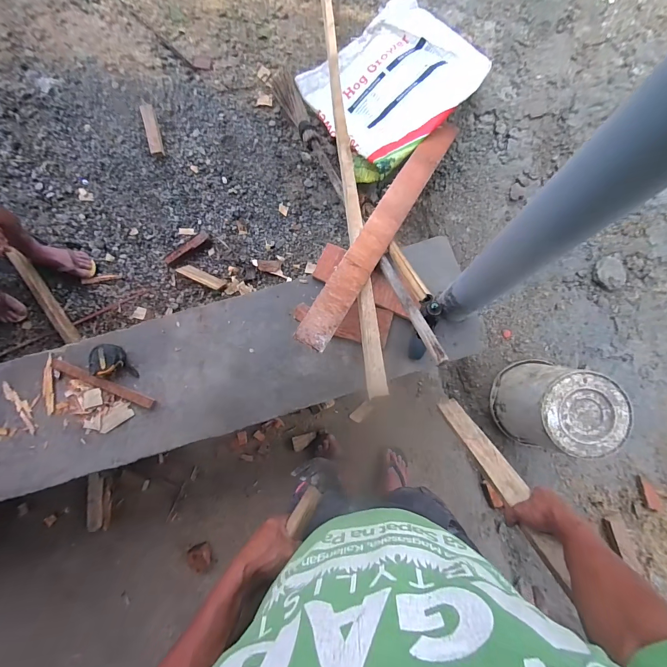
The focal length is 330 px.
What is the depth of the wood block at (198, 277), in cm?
125.4
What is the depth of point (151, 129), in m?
1.248
